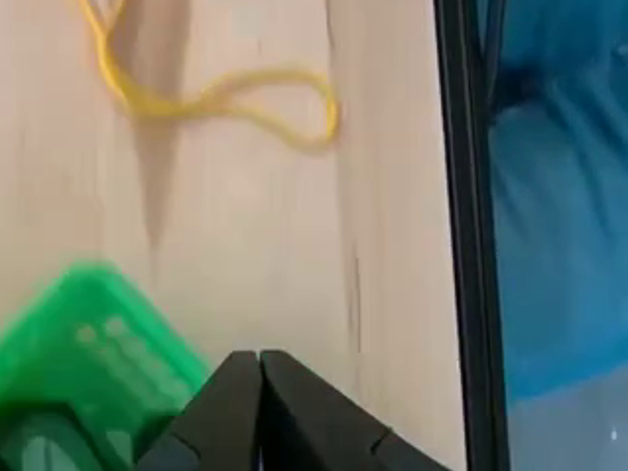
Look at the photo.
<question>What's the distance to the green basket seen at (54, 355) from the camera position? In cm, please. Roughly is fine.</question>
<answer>17 cm.</answer>
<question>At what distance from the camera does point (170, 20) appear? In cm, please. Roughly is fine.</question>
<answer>21 cm.</answer>
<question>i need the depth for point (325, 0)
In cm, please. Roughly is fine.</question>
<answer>24 cm.</answer>
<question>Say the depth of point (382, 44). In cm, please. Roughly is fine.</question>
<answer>25 cm.</answer>
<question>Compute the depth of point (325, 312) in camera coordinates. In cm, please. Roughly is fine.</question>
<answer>23 cm.</answer>
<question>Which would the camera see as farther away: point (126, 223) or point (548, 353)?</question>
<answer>Point (548, 353).</answer>
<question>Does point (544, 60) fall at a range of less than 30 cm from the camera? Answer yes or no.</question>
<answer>No.</answer>
